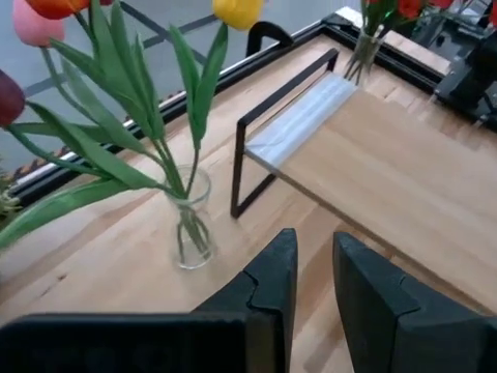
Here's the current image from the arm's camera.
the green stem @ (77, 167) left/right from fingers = 0.156 m to the left
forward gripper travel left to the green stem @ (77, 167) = 0.125 m
